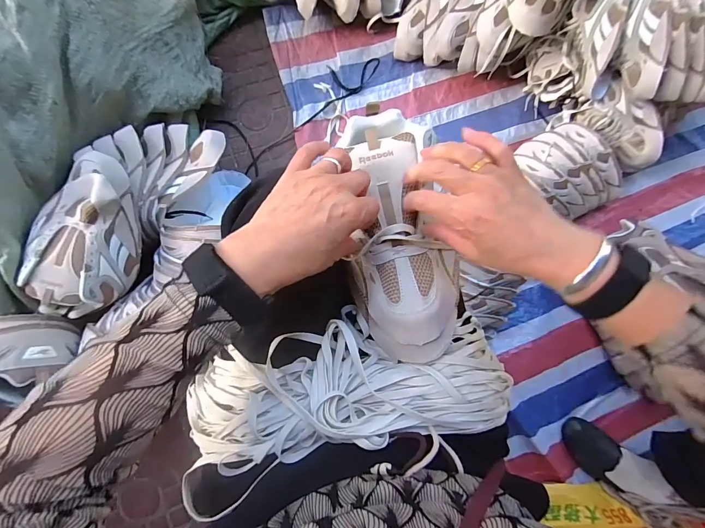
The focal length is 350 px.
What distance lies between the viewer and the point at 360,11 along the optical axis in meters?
0.856

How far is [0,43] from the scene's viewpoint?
0.493 metres

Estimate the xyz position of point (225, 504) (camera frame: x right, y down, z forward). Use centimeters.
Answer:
(-12.6, 23.9, 34.3)

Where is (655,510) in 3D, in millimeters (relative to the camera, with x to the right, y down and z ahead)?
(629, 513, 718)

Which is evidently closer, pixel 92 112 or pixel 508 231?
pixel 508 231

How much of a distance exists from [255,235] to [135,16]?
2.235 ft

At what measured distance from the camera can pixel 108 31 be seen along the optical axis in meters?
0.585

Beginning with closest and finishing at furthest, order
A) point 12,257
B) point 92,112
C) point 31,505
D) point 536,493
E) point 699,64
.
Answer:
point 31,505
point 536,493
point 12,257
point 92,112
point 699,64

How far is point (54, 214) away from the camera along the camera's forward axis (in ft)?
1.776

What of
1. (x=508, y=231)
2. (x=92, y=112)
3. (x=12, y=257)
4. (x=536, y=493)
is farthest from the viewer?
(x=92, y=112)

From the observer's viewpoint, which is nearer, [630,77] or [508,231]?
[508,231]

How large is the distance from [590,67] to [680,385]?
2.525ft

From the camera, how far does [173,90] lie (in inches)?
27.13

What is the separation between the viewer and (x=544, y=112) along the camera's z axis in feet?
3.057

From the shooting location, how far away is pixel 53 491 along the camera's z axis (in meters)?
0.177

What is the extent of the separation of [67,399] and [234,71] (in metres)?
0.852

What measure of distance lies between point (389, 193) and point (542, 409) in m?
0.745

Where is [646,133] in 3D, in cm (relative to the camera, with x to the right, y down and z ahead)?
(69.5, -30.9, 81.5)

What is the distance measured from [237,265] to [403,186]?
7.27 inches

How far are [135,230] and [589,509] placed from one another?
41.31 inches

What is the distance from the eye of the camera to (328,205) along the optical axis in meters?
0.260

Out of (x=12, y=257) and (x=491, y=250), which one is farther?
(x=12, y=257)

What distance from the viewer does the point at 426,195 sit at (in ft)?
0.961
